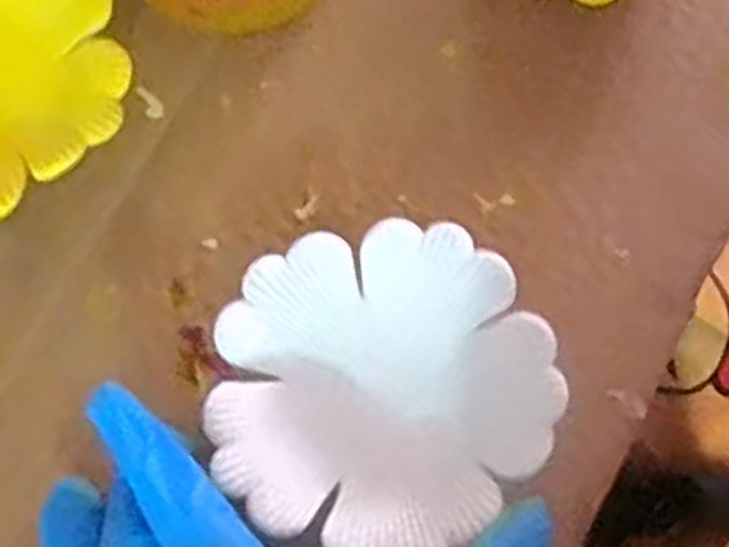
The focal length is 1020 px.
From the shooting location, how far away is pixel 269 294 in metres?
0.304

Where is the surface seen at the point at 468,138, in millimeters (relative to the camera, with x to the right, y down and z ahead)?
(34, -45, 334)

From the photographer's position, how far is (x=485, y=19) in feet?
1.119

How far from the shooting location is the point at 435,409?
30.5 cm

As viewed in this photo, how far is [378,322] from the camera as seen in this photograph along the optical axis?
30.7 cm

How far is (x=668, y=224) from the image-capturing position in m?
0.328

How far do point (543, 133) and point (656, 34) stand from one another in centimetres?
5.3

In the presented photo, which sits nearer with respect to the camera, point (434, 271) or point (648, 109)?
point (434, 271)

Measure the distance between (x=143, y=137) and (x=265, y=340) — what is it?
0.087 meters

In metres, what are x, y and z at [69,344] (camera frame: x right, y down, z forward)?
(-0.094, 0.023, 0.330)

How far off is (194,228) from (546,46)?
5.21 inches

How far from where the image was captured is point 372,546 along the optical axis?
0.953ft

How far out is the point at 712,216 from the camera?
329 mm

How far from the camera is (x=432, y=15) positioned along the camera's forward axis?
34.3 centimetres

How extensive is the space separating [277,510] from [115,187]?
12.0 cm

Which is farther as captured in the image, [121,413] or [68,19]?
[68,19]

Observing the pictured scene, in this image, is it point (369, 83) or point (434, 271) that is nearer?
point (434, 271)

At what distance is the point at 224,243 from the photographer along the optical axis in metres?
0.332

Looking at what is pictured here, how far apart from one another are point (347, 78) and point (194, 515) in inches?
5.98

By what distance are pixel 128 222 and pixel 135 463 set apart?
0.091m

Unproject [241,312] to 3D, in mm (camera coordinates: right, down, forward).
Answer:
(-36, 11, 302)
